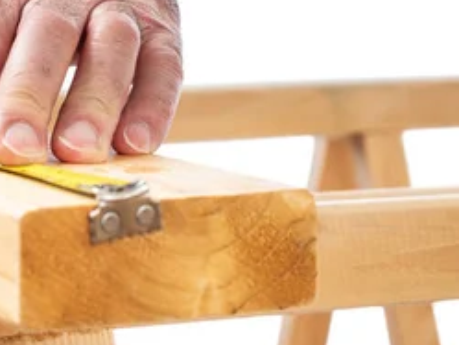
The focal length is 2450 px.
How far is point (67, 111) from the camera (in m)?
0.881
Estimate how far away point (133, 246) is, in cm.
74.1
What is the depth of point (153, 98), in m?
0.914
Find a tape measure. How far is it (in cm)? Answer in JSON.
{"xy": [98, 187], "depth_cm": 75.5}
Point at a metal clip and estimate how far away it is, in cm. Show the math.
Position in the image: (124, 213)
Edge pixels: (91, 224), (157, 203)
Size in pixels = sqrt((157 - 91)**2 + (224 - 203)**2) = 69 px
True size ~ 2.1 cm
Distance = focal length * true size / size in pixels = 2450 * 2.1 / 69 = 74.6 cm
